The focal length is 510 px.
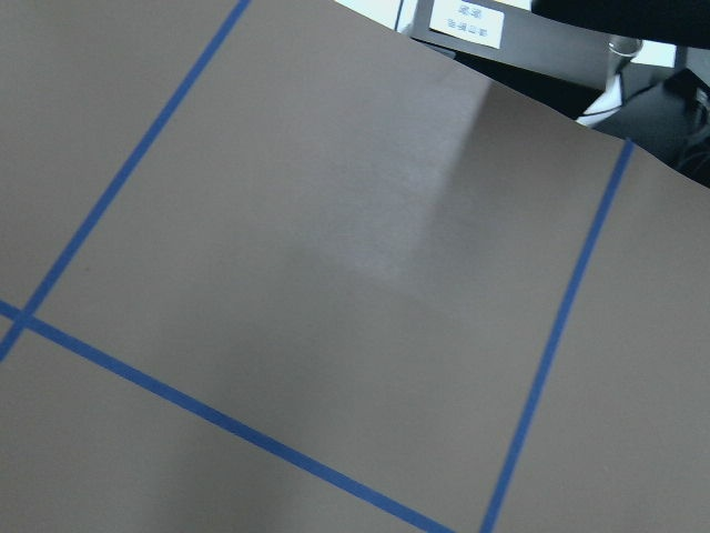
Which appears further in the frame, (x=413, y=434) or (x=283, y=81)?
(x=283, y=81)

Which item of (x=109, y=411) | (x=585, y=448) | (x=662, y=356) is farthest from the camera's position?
(x=662, y=356)

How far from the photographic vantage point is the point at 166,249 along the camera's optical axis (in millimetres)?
433

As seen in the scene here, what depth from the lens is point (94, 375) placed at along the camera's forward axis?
0.401 m

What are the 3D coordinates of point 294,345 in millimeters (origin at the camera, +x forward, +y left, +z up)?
(426, 51, -67)

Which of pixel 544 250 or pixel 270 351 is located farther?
pixel 544 250

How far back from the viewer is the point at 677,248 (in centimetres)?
49.2

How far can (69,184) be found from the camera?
437 mm

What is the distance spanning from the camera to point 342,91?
1.609 feet

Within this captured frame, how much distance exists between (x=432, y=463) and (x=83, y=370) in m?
0.286

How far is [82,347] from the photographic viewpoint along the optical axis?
0.406 m

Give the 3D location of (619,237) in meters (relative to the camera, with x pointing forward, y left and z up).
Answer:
(0.487, -0.250, 0.026)

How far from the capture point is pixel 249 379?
1.361ft

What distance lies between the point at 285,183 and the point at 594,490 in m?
0.370

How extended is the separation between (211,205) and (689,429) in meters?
0.463

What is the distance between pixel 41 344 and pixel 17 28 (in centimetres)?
29.4

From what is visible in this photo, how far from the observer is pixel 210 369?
16.26 inches

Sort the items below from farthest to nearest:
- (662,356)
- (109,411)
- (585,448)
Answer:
(662,356) > (585,448) > (109,411)

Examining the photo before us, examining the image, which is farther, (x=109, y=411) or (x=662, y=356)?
(x=662, y=356)

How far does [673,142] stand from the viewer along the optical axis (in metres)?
0.599

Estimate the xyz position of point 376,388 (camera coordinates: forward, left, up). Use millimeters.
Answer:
(425, -17, -102)

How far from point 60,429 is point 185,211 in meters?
0.195

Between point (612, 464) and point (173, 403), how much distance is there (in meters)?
0.367
